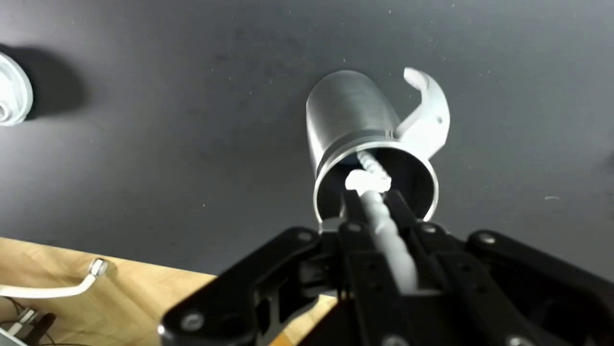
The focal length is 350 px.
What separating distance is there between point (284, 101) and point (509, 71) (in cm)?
27.9

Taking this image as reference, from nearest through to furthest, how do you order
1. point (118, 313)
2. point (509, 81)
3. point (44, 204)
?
point (509, 81), point (44, 204), point (118, 313)

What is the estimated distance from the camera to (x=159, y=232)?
533 millimetres

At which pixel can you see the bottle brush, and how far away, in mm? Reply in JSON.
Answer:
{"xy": [385, 230], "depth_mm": 135}

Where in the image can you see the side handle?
(429,118)

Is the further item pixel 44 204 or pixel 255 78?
pixel 44 204

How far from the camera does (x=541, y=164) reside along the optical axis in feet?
1.59

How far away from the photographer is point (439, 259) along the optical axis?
102mm

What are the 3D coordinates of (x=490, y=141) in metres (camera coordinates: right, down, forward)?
(0.244, -0.044, 0.470)

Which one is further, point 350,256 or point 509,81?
point 509,81

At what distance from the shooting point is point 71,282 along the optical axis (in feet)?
4.98

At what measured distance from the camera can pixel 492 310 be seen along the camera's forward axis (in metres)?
0.08

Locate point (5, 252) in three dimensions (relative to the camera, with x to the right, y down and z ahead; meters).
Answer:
(-1.246, 0.317, 1.447)

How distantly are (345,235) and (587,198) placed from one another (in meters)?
0.55

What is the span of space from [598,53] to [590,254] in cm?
31.7

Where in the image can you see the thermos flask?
[353, 107]

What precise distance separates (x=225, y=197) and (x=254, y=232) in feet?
0.24

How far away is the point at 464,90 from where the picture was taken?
0.44 metres

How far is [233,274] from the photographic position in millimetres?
100

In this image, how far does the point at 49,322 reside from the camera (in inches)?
62.34
